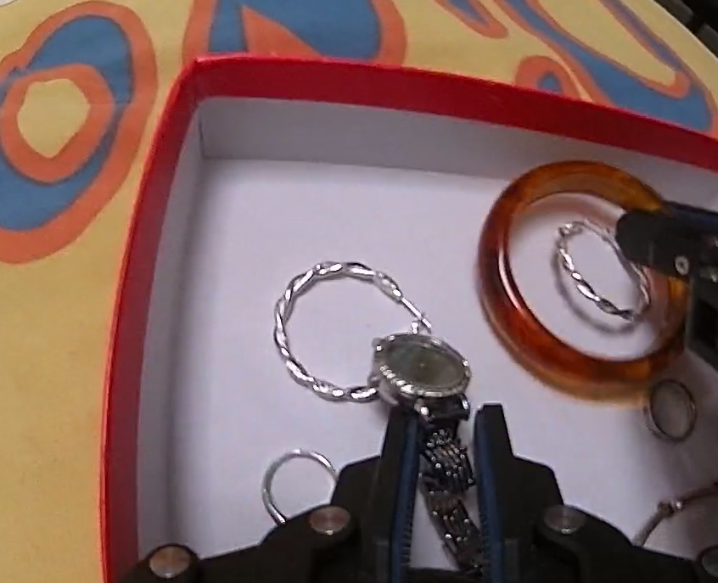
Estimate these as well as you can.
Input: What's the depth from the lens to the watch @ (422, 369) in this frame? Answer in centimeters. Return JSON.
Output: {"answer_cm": 12}
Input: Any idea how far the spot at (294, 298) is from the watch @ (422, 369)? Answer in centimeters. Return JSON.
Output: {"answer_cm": 4}
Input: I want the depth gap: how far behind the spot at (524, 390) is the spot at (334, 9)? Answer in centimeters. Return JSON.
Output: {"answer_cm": 5}
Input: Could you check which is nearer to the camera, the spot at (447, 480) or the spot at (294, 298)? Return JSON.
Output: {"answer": "spot at (447, 480)"}
